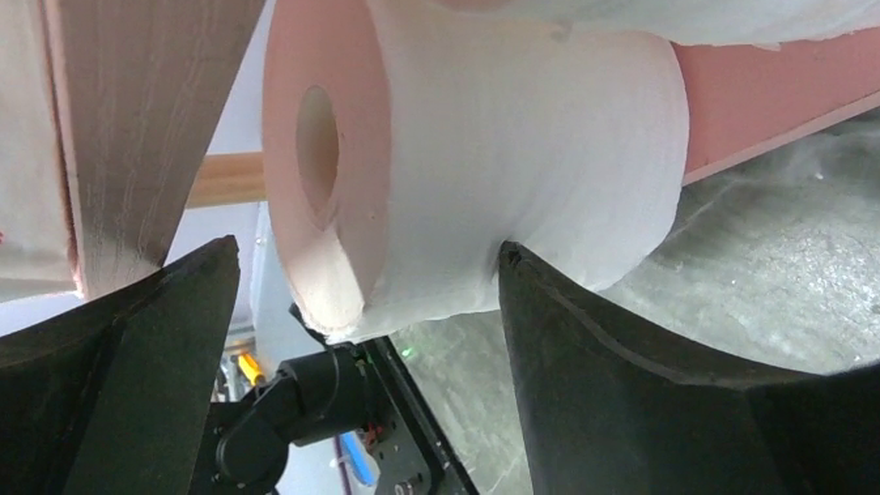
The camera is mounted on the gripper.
If the jaws kept going straight ahead, would they pass within 3 centimetres of the plain white roll at (471,132)? True or false? false
What's the distance from my viewpoint to the plain white roll at (471,132)? No need to be exact. Say it as you would aloud. thirteen centimetres
